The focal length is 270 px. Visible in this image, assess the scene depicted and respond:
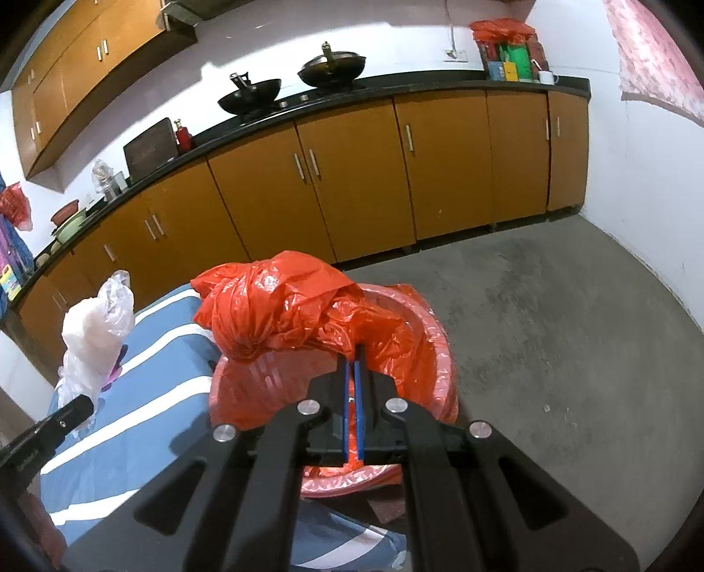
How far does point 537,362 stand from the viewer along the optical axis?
2.220 feet

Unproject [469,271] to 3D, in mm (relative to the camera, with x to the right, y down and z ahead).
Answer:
(509, -65, 1079)

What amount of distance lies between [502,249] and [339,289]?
4.128 ft

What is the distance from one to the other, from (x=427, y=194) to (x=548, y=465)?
1085mm

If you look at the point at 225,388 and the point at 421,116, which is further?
the point at 421,116

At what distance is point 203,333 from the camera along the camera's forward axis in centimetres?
39.6

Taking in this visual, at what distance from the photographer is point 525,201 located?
1.120m

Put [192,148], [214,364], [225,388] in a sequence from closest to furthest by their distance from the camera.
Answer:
1. [225,388]
2. [214,364]
3. [192,148]

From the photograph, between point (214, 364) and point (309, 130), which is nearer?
point (214, 364)

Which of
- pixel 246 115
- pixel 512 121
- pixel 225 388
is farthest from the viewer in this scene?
pixel 246 115

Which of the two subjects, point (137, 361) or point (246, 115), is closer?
point (137, 361)

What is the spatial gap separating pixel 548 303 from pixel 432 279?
19.60 inches

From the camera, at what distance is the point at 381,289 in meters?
0.355

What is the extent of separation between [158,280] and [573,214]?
2418 millimetres

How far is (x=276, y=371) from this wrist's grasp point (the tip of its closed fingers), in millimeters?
287

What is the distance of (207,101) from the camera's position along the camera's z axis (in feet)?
3.674

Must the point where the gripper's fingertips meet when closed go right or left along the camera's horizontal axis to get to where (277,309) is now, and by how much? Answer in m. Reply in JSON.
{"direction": "left", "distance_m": 0.033}

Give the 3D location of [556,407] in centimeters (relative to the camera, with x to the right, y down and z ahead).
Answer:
(58.6, 34.3, 54.7)

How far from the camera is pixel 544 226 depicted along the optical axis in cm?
119.4

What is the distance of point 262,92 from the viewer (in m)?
0.892

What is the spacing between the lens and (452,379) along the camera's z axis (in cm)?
23.5

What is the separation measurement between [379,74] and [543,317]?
145.1 cm

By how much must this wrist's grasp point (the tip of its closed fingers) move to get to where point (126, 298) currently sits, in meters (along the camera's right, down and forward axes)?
(-0.163, -0.028, 0.016)

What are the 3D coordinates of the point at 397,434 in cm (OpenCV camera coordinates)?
(1.3, 4.3, 6.9)

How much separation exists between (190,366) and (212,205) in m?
0.886

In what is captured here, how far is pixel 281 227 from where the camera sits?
1.102 m

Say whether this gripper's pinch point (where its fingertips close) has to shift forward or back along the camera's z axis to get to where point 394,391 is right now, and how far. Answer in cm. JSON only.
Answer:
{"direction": "back", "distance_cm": 4.1}
